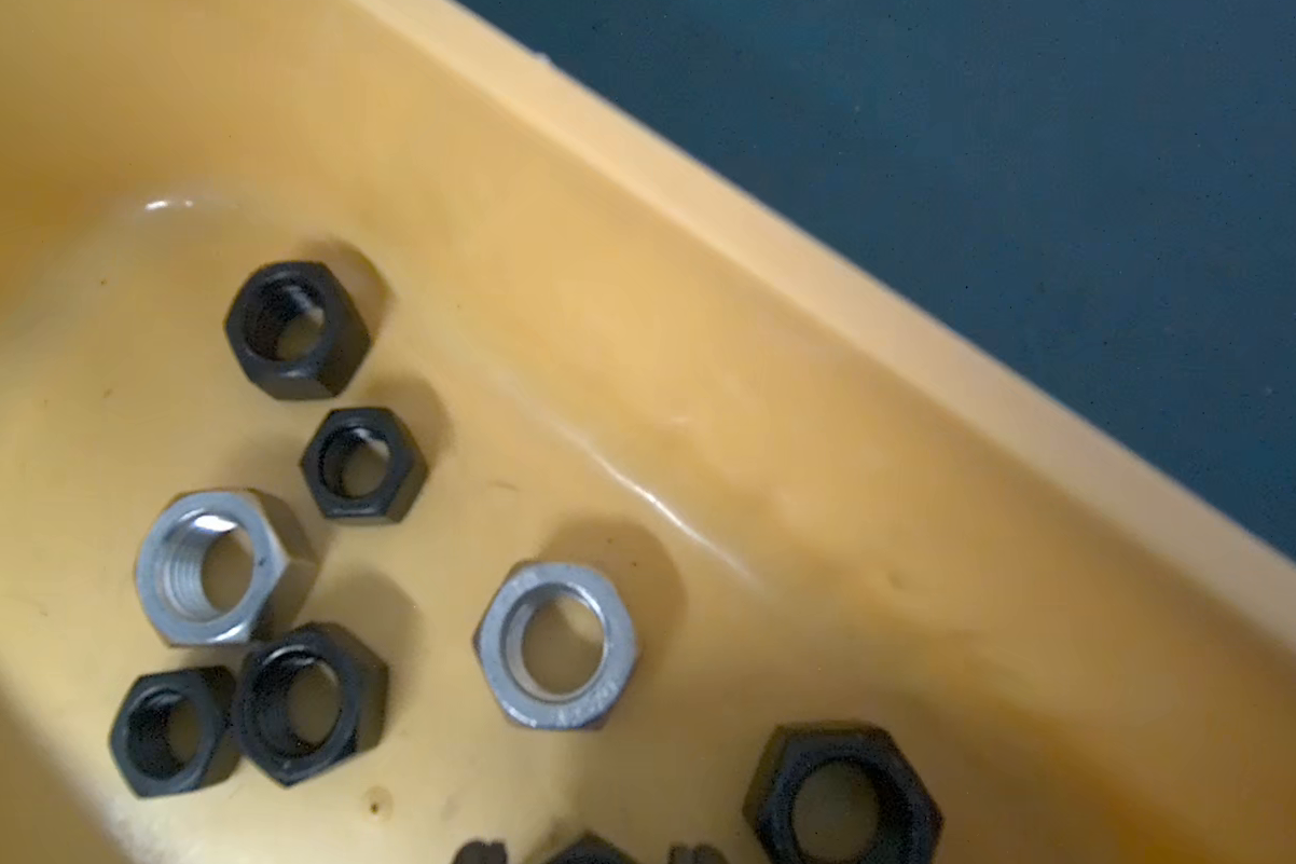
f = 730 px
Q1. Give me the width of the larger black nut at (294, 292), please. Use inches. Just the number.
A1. 0.8

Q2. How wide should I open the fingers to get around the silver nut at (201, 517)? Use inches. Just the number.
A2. 1.1

